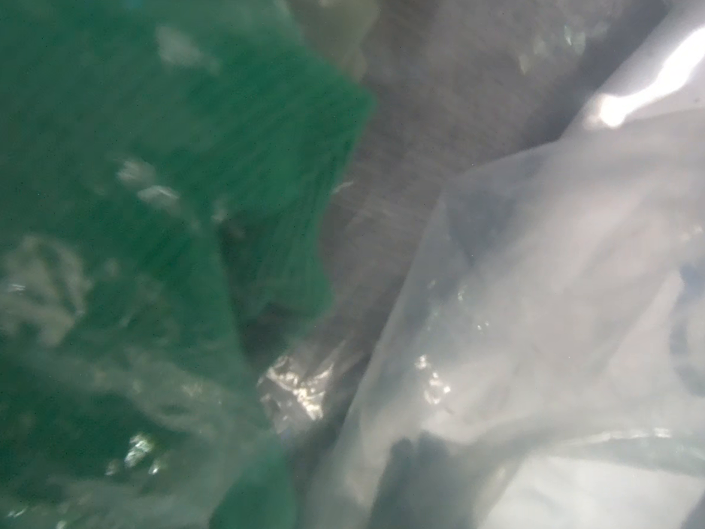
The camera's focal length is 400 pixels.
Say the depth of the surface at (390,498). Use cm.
Around 7.9 centimetres

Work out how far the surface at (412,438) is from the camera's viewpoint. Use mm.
Around 132 millimetres

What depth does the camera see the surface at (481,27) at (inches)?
Around 3.7 inches

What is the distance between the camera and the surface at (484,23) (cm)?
Around 9.4 centimetres

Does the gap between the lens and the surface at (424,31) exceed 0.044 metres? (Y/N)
Y

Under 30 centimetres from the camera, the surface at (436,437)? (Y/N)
Y

